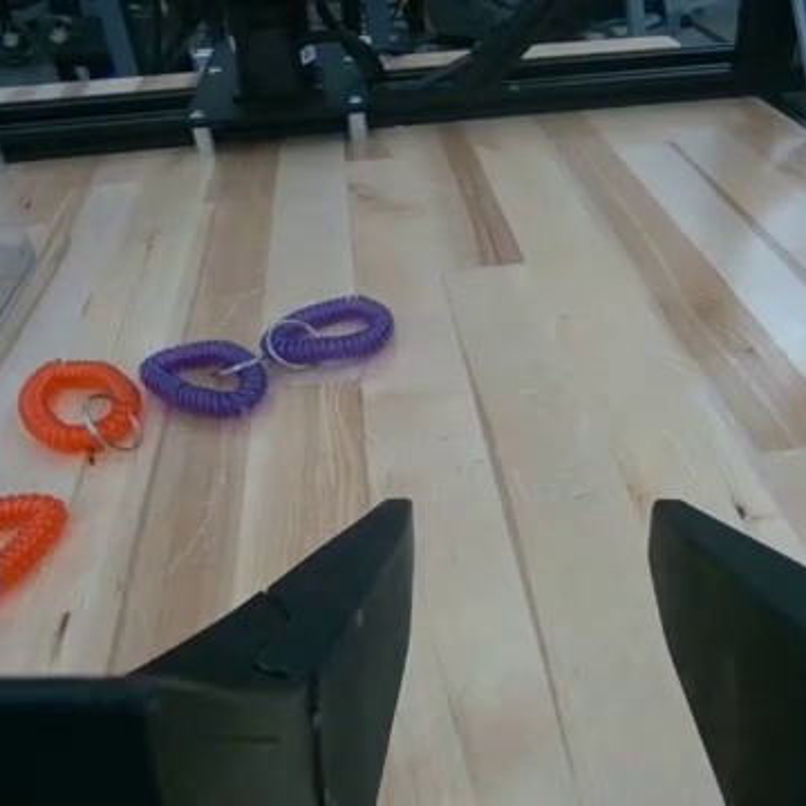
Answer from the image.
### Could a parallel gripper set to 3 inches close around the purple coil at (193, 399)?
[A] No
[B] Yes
B

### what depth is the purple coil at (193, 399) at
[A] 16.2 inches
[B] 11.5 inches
B

